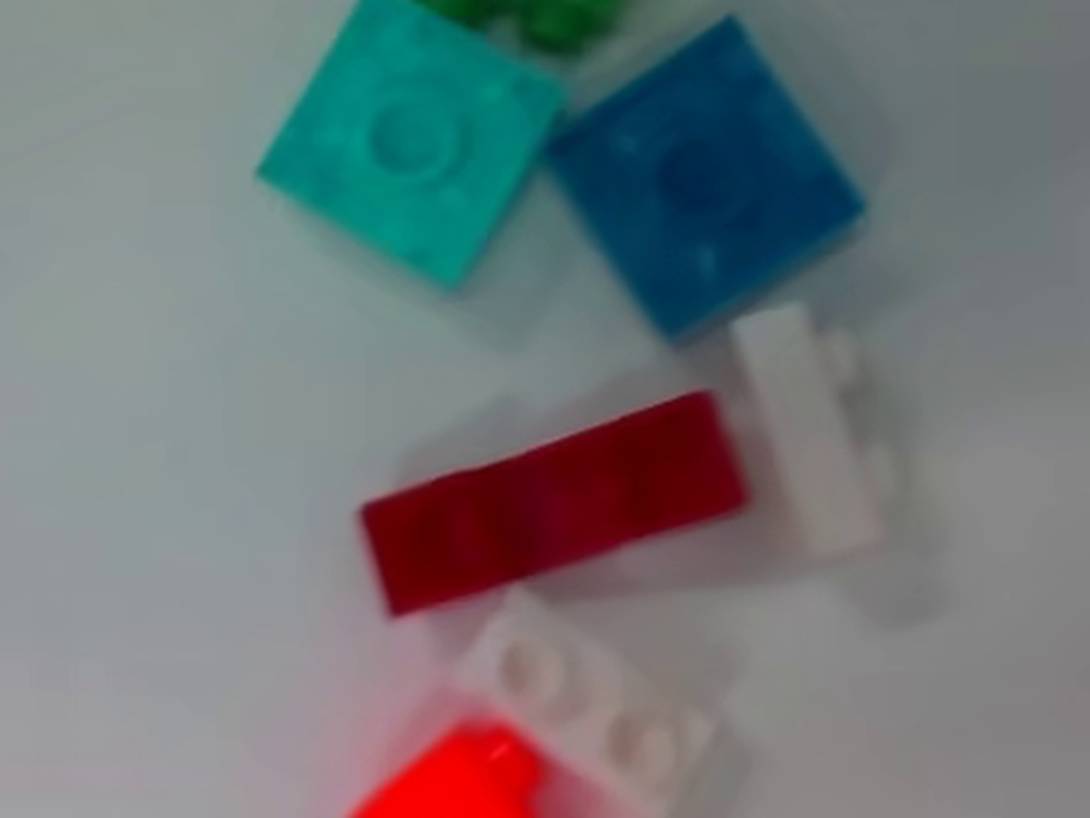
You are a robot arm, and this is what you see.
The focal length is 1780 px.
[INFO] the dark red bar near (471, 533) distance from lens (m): 0.233
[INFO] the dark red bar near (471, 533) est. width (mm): 15
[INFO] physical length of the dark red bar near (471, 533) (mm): 48
